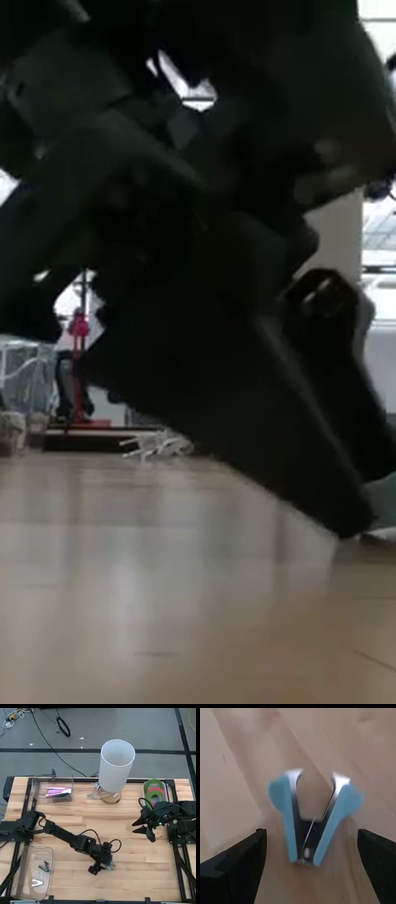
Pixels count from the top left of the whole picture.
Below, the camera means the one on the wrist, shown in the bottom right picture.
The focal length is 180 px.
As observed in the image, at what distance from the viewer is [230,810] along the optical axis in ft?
0.405

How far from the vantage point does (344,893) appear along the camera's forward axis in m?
0.106

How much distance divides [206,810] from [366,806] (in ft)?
0.368

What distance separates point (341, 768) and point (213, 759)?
98 mm

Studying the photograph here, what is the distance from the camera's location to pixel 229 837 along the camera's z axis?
0.385ft

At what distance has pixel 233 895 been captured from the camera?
0.206 ft

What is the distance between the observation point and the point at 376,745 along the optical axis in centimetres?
14.0

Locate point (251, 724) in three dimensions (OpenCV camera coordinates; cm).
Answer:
(-3.9, -6.9, 14.8)

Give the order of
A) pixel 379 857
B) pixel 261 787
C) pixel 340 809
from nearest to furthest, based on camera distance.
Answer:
pixel 379 857, pixel 340 809, pixel 261 787

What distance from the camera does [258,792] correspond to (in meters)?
0.128

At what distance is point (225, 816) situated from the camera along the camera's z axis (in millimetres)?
122

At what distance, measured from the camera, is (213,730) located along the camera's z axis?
0.478 feet

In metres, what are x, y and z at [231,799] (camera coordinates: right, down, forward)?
(-0.047, -0.004, 0.126)

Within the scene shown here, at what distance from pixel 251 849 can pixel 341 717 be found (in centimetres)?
13.1

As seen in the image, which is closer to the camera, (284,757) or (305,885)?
(305,885)

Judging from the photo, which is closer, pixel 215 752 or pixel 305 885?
pixel 305 885

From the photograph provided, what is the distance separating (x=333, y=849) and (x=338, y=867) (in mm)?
11

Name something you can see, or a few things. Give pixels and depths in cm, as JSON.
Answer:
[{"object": "light-blue stapler remover", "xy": [292, 831], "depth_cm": 10.5}]
